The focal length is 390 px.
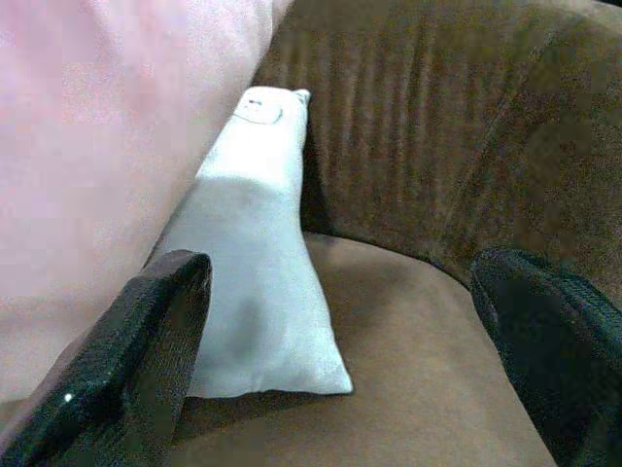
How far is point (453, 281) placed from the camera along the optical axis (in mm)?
570

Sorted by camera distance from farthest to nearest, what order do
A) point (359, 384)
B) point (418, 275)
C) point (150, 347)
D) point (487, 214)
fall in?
point (418, 275)
point (487, 214)
point (359, 384)
point (150, 347)

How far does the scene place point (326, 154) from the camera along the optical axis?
23.54 inches

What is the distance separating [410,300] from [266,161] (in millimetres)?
264

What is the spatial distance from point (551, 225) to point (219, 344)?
0.35 m

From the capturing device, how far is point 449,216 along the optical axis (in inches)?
21.39

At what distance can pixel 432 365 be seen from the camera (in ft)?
1.46

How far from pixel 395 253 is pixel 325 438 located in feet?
1.04

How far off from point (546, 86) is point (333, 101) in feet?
0.88

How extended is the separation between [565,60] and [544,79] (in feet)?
0.08

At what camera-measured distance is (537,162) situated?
17.01 inches

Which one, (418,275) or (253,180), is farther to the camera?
(418,275)

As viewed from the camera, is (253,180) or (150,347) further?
(253,180)

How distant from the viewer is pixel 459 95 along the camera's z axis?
50.4 cm

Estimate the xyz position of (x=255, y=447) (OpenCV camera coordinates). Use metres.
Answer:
(-0.049, 0.205, 0.371)

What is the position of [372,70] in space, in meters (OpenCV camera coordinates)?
(0.091, -0.220, 0.554)

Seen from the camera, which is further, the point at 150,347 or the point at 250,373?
the point at 250,373

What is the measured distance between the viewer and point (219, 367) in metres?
0.34

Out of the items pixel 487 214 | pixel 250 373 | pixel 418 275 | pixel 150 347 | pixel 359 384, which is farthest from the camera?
pixel 418 275

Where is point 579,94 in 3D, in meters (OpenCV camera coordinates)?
(0.284, -0.139, 0.412)

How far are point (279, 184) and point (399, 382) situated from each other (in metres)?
0.26

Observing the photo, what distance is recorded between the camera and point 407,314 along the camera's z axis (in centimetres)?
51.0

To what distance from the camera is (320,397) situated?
1.327ft
